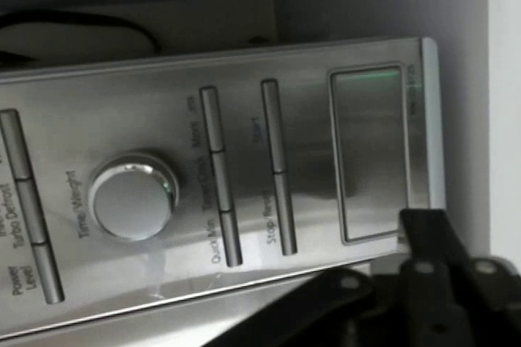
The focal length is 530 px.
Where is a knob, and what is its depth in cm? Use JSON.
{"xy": [133, 200], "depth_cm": 17.0}
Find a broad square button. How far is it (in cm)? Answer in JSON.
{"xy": [370, 153], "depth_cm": 20.7}
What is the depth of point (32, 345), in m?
0.183
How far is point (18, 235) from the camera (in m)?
0.176
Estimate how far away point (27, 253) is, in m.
0.177
